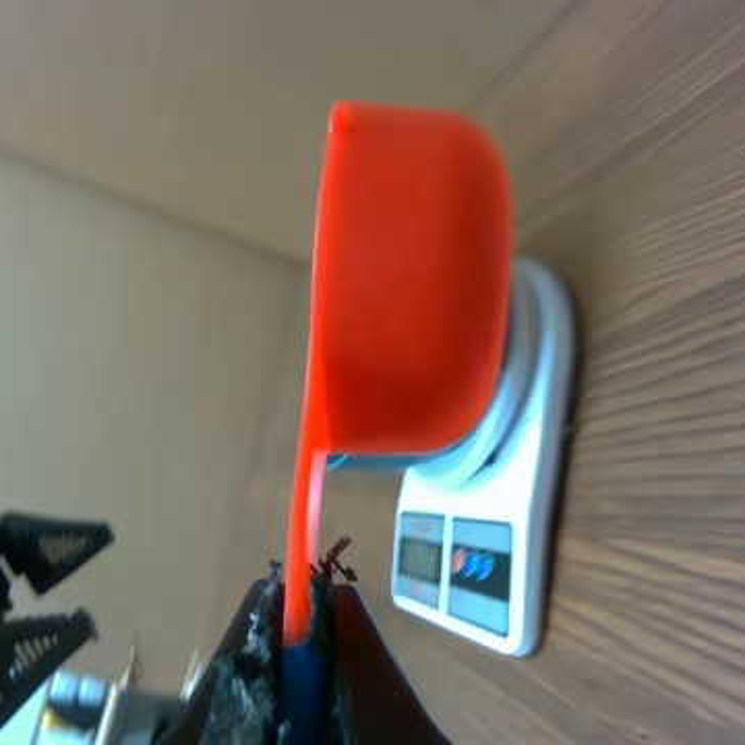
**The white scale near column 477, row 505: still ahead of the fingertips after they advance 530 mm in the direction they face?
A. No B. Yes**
A

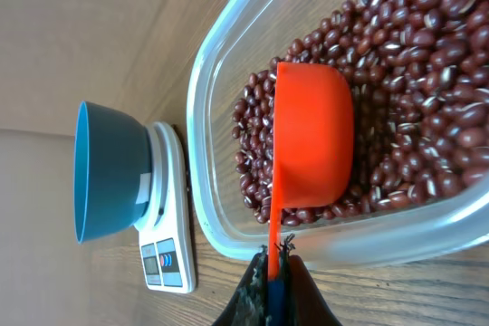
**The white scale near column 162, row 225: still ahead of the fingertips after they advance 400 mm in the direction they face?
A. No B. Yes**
A

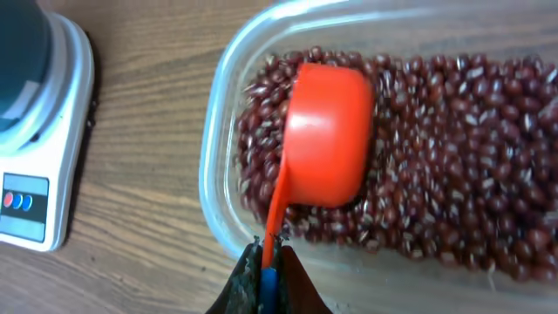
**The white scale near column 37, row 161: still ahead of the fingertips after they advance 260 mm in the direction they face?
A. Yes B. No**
B

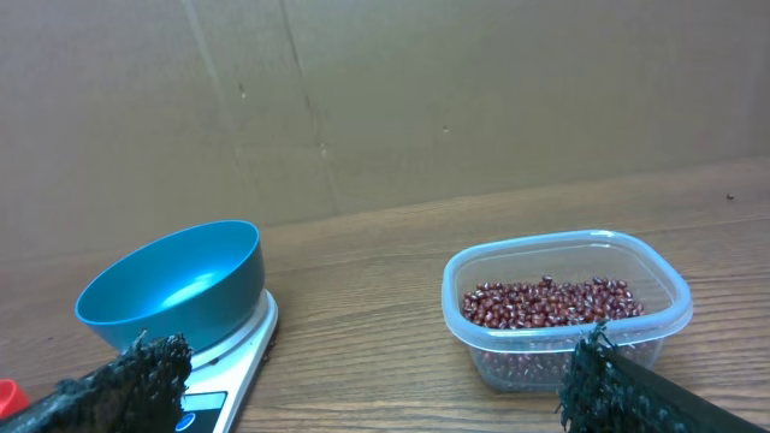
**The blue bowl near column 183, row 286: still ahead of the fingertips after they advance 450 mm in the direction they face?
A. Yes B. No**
B

